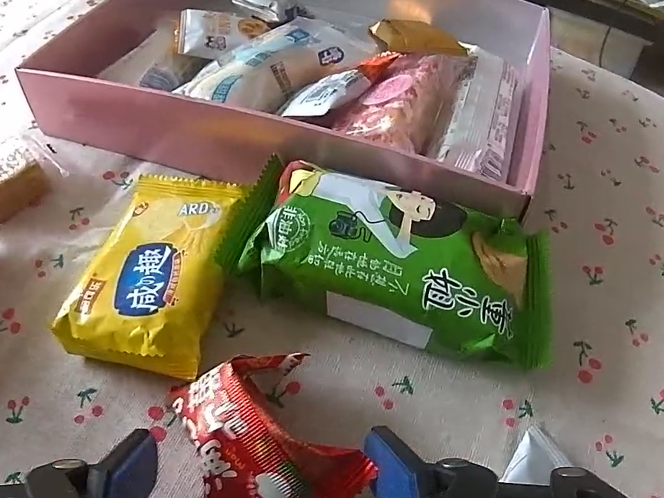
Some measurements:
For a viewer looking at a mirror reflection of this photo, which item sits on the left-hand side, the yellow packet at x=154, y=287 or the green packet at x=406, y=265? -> the green packet
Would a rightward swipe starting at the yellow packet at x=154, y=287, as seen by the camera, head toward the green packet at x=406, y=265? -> yes
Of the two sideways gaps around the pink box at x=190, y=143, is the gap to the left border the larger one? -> no
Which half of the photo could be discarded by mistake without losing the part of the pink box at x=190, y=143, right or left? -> right
